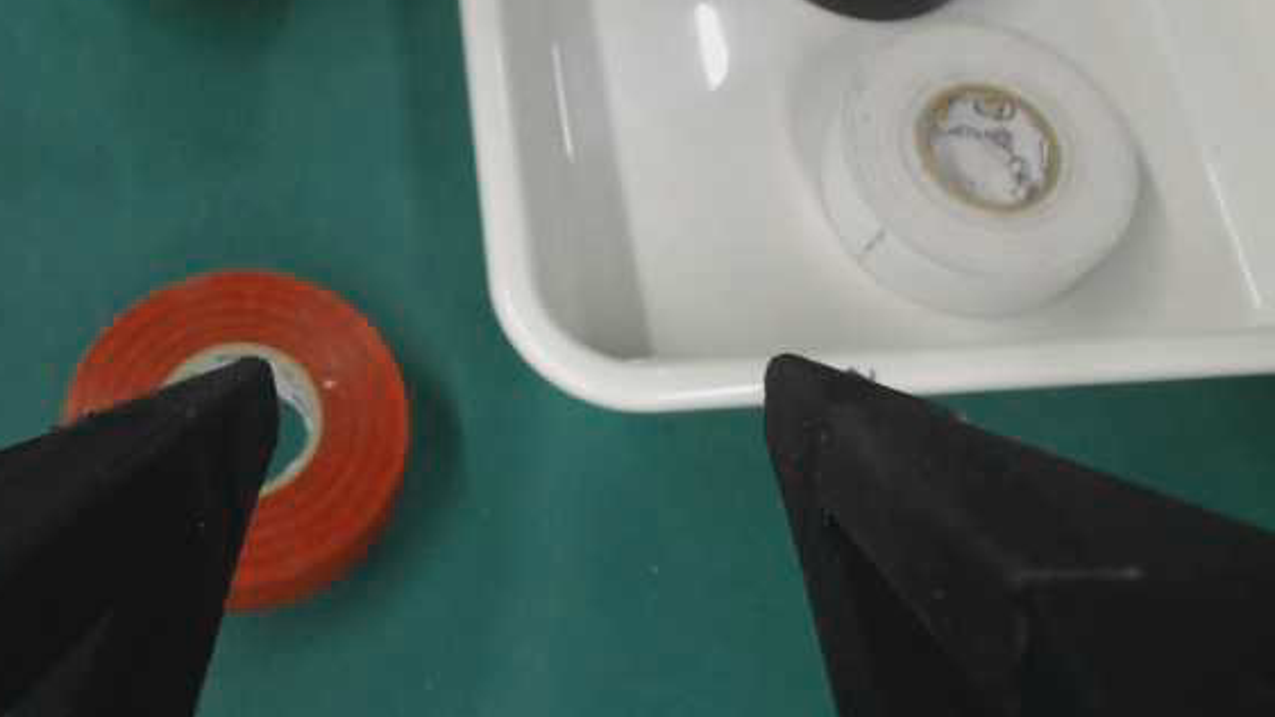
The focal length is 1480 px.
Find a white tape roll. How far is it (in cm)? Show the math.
Pixel: (981, 178)
Endpoints: (845, 107), (1115, 242)
Apparent span = √((1115 − 845)² + (242 − 107)²) = 302 px
Physical span ≈ 7.3 cm
Distance from the camera = focal length × physical span ÷ apparent span = 1480 × 7.3 ÷ 302 = 35.8 cm
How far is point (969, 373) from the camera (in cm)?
31.8
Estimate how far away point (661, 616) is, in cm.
33.1
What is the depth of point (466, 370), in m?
0.351
